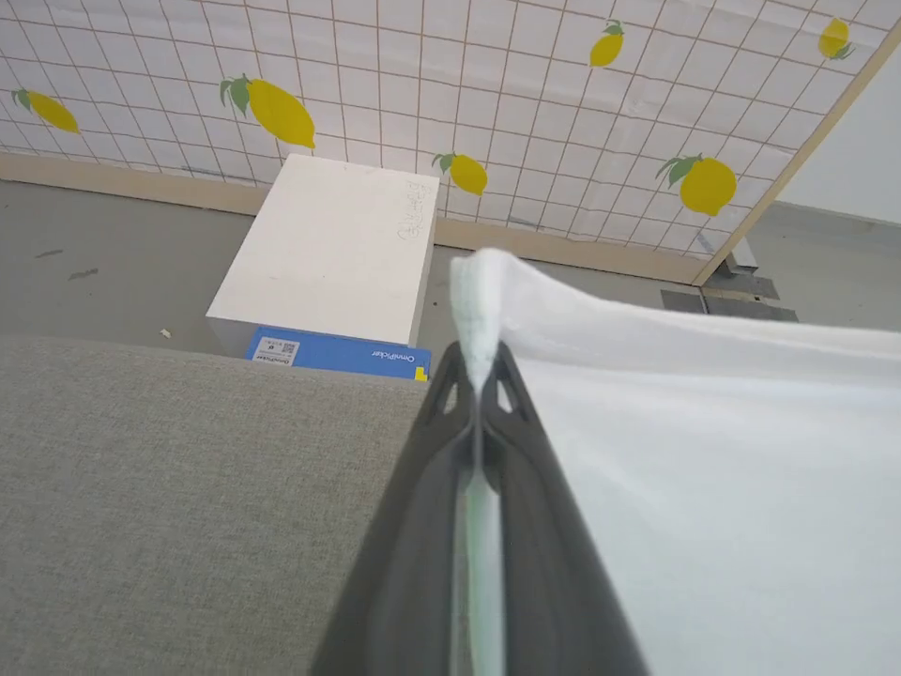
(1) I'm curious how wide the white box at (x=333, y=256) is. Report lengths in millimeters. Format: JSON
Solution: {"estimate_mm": 233}
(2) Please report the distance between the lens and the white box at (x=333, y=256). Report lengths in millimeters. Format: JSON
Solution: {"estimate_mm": 581}
